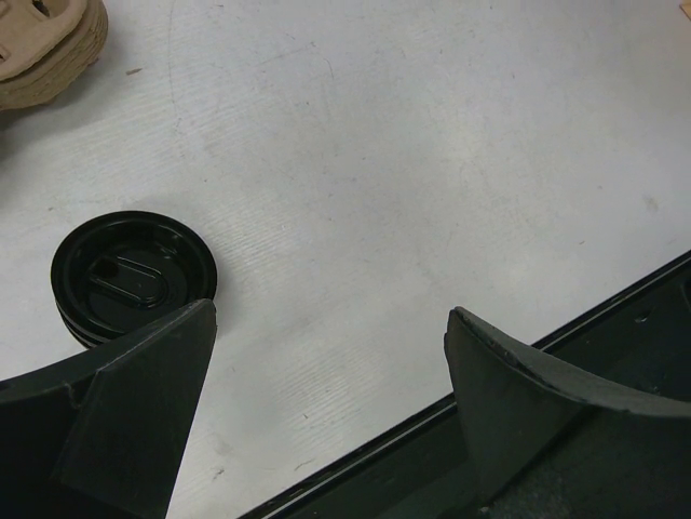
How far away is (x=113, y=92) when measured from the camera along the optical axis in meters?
0.33

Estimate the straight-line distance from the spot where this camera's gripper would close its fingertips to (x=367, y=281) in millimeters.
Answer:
201

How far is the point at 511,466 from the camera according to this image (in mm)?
89

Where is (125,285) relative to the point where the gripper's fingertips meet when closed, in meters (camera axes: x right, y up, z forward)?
(-0.128, 0.004, 0.109)

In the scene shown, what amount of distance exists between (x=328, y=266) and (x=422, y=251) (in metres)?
0.08

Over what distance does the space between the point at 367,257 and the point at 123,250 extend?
0.18 metres

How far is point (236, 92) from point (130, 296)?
188 mm

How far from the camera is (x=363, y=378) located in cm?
34.1

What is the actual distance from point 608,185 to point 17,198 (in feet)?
1.64

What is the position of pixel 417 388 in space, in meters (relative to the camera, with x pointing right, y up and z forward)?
(0.061, -0.102, 0.348)

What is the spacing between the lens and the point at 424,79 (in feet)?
1.23

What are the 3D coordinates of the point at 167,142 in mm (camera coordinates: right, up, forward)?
(-138, 96, 332)

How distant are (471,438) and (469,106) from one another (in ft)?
1.09

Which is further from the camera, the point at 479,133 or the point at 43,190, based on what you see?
the point at 479,133

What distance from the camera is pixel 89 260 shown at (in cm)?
25.0

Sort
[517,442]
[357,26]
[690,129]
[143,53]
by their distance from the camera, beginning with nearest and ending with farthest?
[517,442] < [143,53] < [357,26] < [690,129]

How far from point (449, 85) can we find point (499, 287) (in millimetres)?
184

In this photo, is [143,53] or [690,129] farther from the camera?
[690,129]

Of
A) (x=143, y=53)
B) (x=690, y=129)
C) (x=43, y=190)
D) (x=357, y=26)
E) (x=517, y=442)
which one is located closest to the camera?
(x=517, y=442)

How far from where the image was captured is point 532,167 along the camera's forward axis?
0.38 metres

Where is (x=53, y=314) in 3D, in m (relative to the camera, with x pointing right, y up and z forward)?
(-0.212, -0.036, 0.308)

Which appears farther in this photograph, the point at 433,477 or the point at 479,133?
the point at 479,133

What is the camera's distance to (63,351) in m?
0.31

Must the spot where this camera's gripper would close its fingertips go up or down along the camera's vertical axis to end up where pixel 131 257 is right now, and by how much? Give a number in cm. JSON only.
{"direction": "up", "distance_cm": 2.1}

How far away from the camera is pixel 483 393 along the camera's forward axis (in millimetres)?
107

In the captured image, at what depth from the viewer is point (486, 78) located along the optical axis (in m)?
0.38

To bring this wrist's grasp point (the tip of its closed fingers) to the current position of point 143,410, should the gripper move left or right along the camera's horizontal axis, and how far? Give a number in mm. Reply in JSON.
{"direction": "left", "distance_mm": 42}
